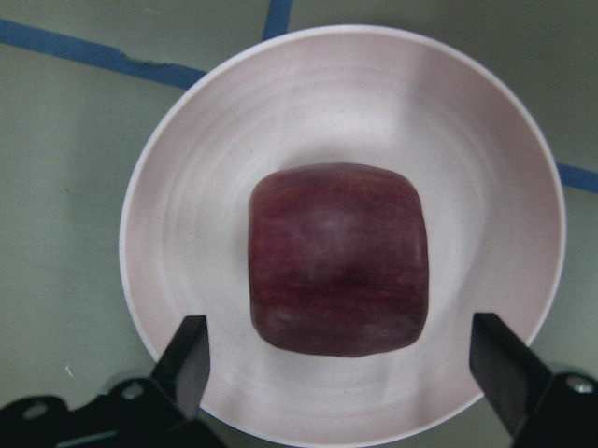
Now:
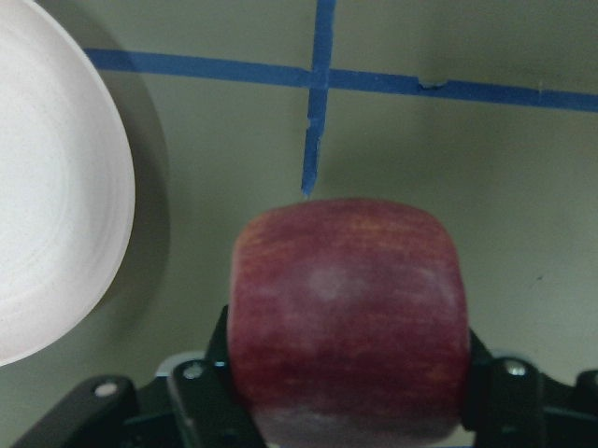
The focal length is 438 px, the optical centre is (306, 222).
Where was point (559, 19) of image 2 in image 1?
out of view
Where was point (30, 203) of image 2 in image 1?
hidden
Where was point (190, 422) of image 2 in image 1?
on the gripper
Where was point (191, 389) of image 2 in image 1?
on the gripper
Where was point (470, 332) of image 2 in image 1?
on the gripper
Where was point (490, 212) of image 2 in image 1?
out of view
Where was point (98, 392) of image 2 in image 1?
on the gripper
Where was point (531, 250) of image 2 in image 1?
out of view
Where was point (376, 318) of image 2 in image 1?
moved
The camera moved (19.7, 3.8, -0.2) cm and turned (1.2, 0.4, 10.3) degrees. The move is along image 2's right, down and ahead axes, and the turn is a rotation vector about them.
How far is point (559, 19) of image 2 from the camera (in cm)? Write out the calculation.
Match in image 1: out of view, so can't triangulate
Depth: about 23.5 cm
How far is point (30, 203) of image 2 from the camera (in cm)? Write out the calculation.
Match in image 1: hidden, so can't triangulate
Depth: about 22.5 cm
